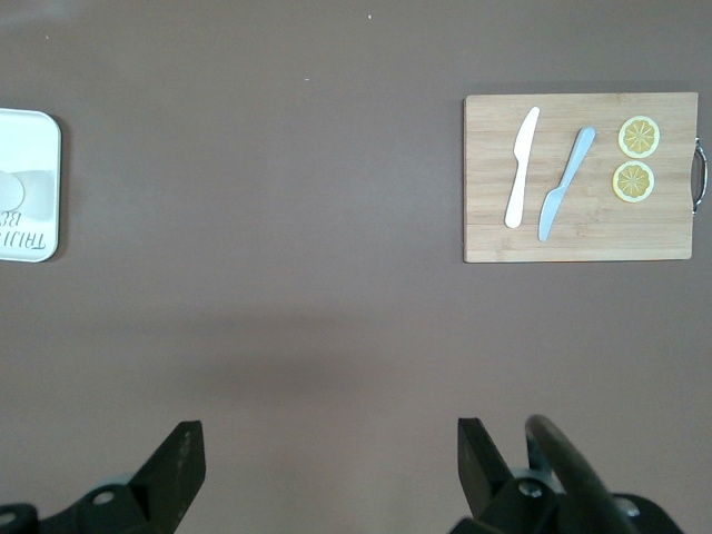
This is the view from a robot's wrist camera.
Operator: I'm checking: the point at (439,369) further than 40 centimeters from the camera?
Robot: yep
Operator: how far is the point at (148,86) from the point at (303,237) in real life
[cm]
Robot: 31.8 centimeters
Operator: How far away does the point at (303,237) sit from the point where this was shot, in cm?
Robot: 63.7 centimeters
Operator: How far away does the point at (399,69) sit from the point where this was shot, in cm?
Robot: 62.2 centimeters
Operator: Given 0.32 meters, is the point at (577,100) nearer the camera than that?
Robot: nope
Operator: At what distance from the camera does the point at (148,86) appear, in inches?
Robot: 24.7 inches
